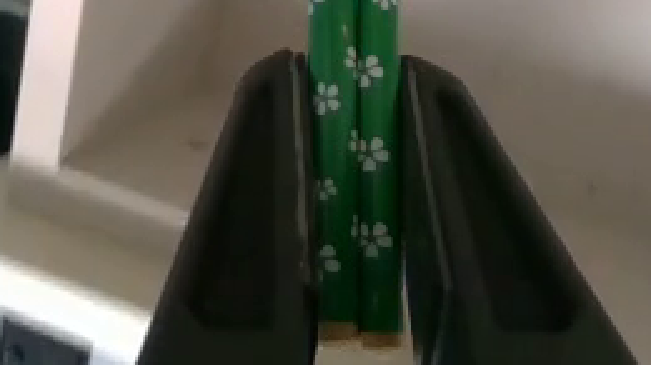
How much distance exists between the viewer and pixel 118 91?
0.312 metres

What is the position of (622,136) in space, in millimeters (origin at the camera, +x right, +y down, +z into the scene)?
(130, -21, 369)

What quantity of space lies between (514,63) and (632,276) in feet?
0.341

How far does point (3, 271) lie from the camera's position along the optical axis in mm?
249

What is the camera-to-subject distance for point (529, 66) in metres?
0.367

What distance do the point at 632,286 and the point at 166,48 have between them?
0.676 ft

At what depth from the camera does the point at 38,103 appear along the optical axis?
0.273 m

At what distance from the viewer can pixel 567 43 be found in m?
0.361

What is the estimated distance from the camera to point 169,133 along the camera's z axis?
0.335 m

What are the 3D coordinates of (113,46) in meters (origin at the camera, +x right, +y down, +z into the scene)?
(-0.077, -0.050, 0.295)

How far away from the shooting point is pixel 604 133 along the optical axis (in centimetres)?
37.0

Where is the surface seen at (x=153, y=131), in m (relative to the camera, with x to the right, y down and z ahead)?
(-0.070, -0.021, 0.334)

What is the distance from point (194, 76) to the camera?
0.377 metres

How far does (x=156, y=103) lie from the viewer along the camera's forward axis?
0.350 meters
